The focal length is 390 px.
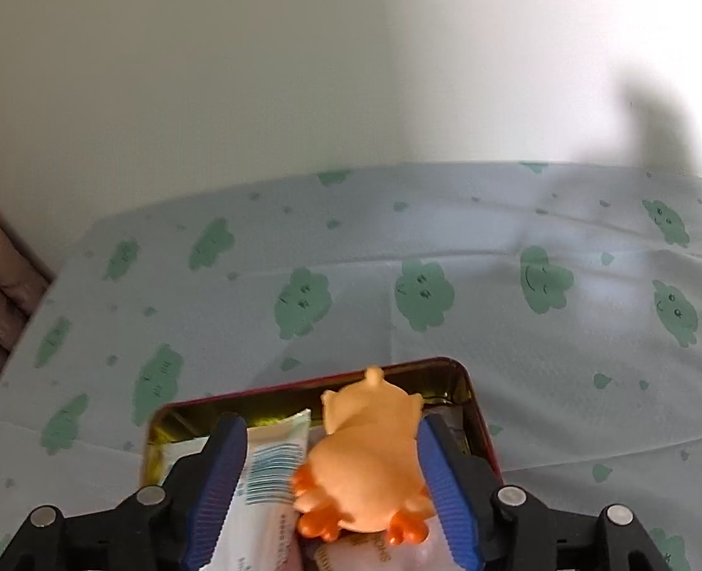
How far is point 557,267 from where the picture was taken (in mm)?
272

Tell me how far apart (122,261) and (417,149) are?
0.34 metres

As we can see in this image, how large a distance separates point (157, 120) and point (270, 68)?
14.5 cm

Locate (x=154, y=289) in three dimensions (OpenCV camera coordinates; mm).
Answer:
(-189, 2, 338)

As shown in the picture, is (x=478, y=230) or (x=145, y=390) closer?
(x=145, y=390)

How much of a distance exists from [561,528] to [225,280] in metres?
0.31

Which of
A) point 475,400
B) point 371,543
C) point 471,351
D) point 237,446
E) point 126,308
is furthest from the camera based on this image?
point 126,308

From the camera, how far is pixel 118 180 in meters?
0.42

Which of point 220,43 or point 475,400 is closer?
point 475,400

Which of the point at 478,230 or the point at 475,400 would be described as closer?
the point at 475,400

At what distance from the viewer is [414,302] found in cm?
27.4

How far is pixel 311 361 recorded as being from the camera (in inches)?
10.08

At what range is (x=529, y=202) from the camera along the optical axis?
322 millimetres

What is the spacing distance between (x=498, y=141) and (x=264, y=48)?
240 millimetres

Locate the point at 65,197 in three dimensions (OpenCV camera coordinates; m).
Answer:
(-0.417, -0.141, 0.447)

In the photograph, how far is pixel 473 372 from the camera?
9.05 inches

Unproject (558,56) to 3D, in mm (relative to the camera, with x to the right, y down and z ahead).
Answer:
(190, -211, 269)

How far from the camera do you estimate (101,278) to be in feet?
1.22

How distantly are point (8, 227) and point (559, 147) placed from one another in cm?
85.9

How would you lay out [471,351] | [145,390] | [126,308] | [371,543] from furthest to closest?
[126,308]
[145,390]
[471,351]
[371,543]

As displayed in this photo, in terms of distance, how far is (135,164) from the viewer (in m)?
0.41

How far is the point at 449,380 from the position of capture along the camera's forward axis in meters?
0.19

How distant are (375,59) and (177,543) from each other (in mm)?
357
